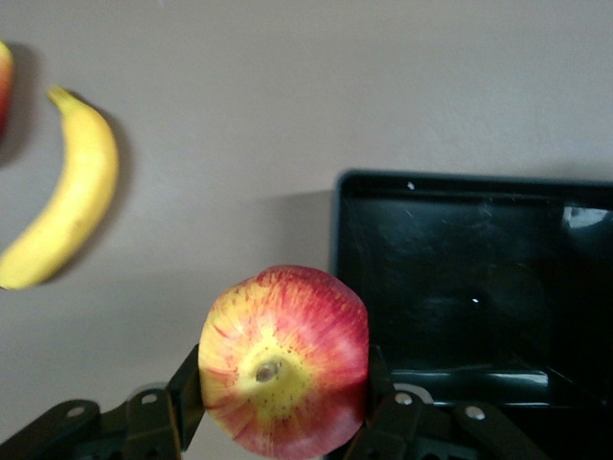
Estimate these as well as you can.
1. Where along the depth axis is the apple at column 283, row 346, counting from the camera, in m?
Looks like 0.126m.
2. Guess how far the banana at column 62, row 220 is from the lens. In m, please.
Maybe 0.320m.
3. The spot at column 457, row 51 and the spot at column 213, row 351: which is further from the camera?
The spot at column 457, row 51 is farther.
